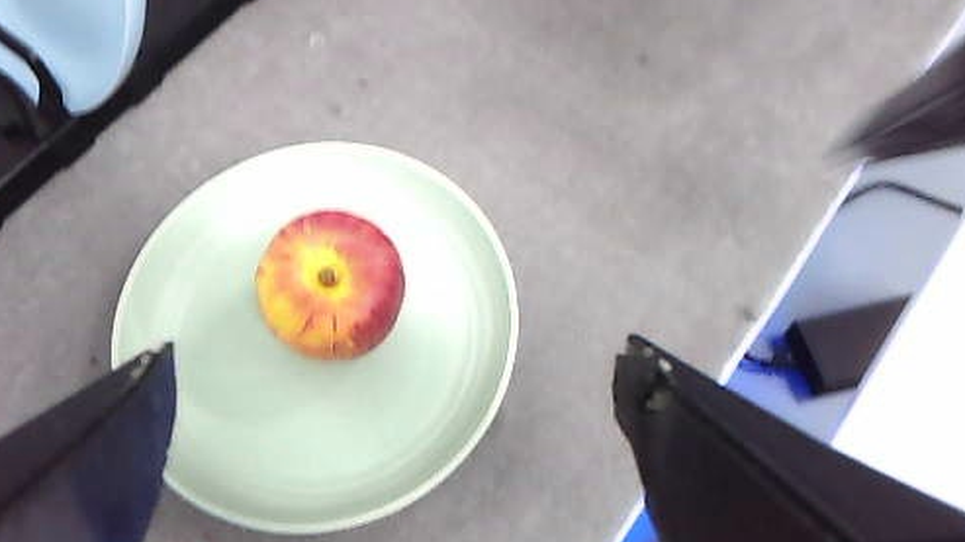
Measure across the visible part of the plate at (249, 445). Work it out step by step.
Actual size ≈ 20.0 cm
Edge pixels: (244, 160), (399, 511)
Size in the image = √((399 − 244)² + (511 − 160)²) = 384 px
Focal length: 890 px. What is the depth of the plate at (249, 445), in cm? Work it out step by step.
Distance from the camera = focal length × actual size ÷ size in the image = 890 × 20.0 ÷ 384 = 46.4 cm
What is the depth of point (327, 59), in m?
0.55
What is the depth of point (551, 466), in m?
0.42
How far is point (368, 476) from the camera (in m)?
0.42
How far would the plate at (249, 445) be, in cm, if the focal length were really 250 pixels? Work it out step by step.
Distance from the camera = focal length × actual size ÷ size in the image = 250 × 20.0 ÷ 384 = 13.0 cm
